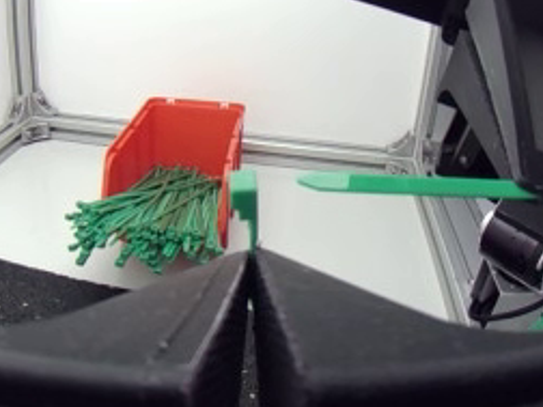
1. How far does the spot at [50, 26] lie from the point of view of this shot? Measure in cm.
The camera is separated from the spot at [50, 26] by 75.4 centimeters.
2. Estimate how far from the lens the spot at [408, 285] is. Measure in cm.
The spot at [408, 285] is at a depth of 56.3 centimeters.
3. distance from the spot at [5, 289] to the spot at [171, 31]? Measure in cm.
The segment joining the spot at [5, 289] and the spot at [171, 31] has a length of 48.5 centimeters.
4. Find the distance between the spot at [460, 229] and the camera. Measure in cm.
The z-distance from the camera to the spot at [460, 229] is 61.5 centimeters.
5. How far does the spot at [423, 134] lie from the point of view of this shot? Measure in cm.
From the lens, the spot at [423, 134] is about 76.4 centimeters away.
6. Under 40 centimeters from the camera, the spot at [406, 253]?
No
